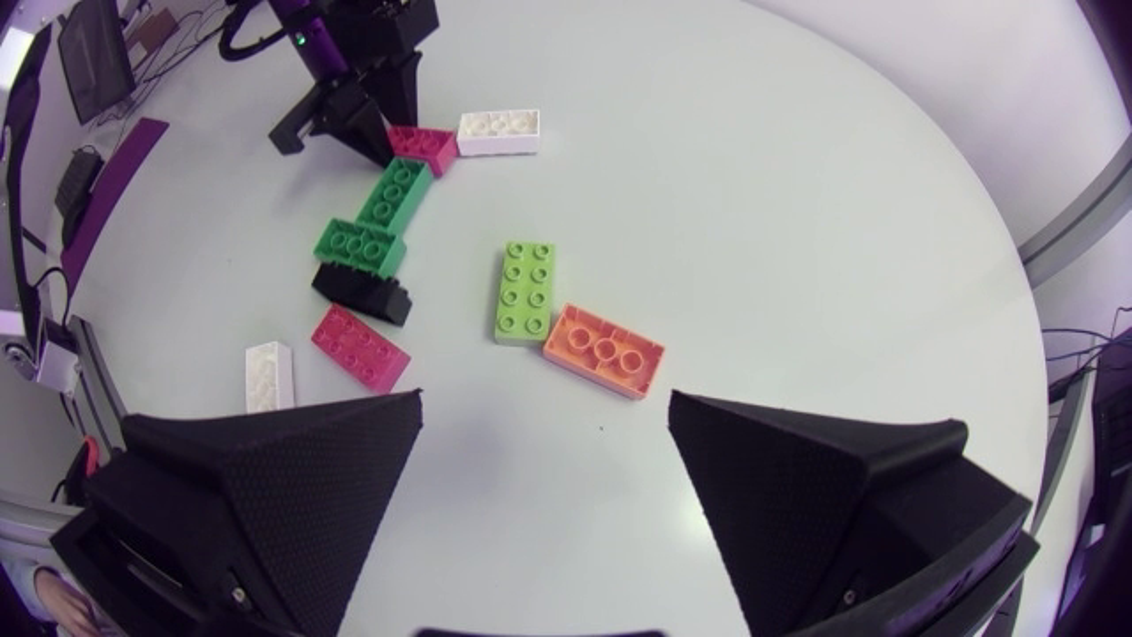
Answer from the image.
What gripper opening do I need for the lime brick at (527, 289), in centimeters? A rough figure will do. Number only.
3

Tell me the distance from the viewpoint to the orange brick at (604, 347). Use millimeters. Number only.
228

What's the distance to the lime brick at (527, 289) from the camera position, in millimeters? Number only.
239

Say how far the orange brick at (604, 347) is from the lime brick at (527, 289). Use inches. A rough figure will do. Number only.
2

